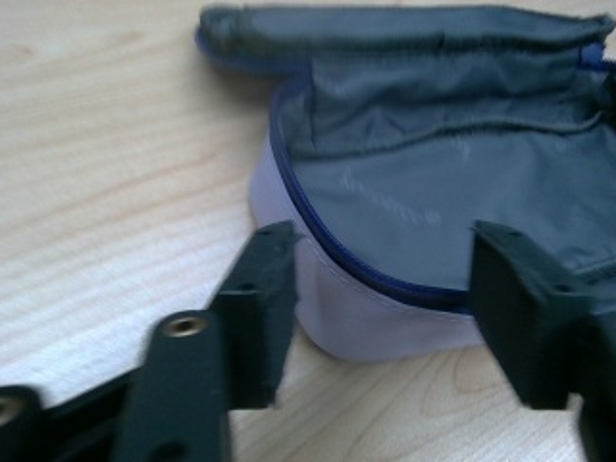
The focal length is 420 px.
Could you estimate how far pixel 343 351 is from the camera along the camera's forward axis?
0.438 ft

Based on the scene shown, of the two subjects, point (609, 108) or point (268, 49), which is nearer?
point (268, 49)

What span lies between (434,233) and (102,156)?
13.7 centimetres

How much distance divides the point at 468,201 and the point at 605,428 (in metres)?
0.128

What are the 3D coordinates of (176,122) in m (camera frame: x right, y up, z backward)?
(-0.058, 0.049, -0.191)

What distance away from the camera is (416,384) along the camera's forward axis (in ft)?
0.445

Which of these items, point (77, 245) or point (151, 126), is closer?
point (77, 245)

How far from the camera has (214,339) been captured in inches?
2.61

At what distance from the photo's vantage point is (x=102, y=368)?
5.04 inches

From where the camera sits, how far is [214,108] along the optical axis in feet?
0.655

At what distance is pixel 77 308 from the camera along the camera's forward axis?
0.137 m

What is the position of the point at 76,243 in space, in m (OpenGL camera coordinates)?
(-0.080, -0.004, -0.150)

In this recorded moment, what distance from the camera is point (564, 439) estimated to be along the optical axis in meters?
0.130

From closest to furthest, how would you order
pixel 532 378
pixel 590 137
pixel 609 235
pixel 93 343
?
pixel 532 378 < pixel 93 343 < pixel 609 235 < pixel 590 137

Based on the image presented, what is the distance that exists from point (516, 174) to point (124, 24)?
0.216 m

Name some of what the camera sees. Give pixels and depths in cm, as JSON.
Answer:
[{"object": "zip pouch", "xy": [472, 181], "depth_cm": 18.3}]

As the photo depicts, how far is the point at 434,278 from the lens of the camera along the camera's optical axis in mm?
144

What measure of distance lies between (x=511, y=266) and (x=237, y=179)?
0.125m
